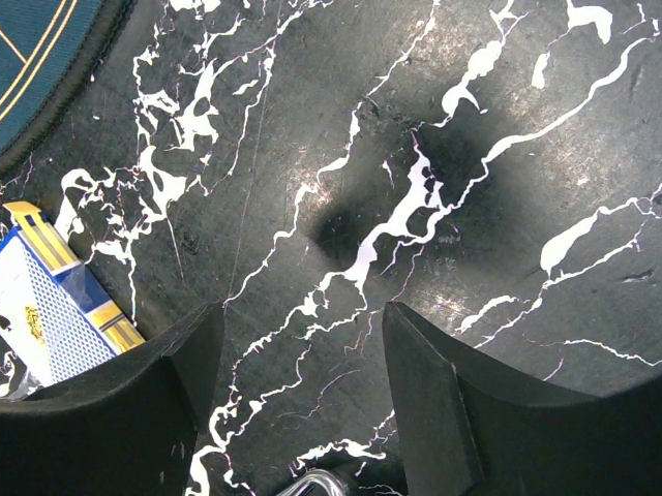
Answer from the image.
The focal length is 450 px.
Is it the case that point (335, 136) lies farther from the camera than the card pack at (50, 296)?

No.

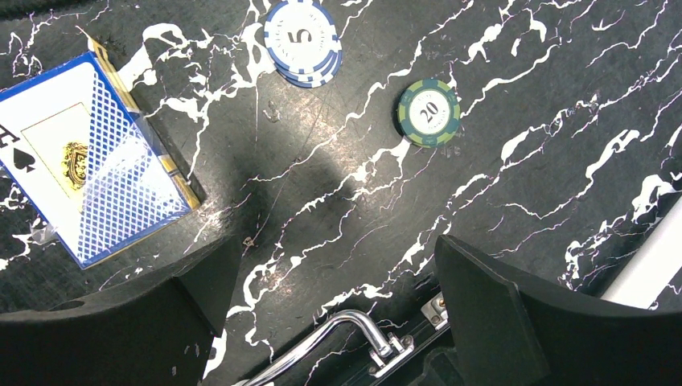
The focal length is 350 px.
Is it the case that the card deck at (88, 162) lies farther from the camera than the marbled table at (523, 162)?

No.

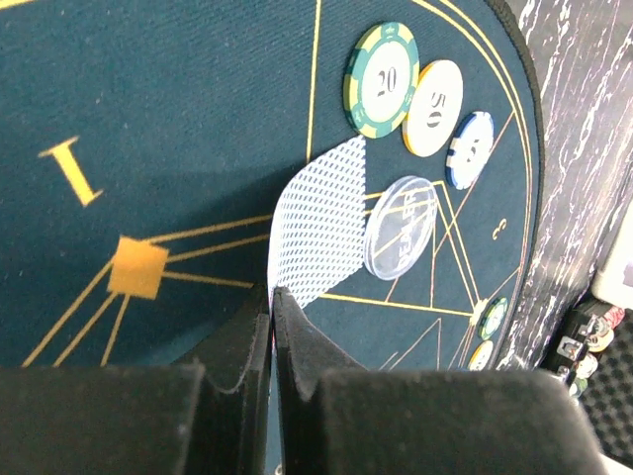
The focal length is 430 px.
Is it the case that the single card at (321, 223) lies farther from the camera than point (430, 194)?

No.

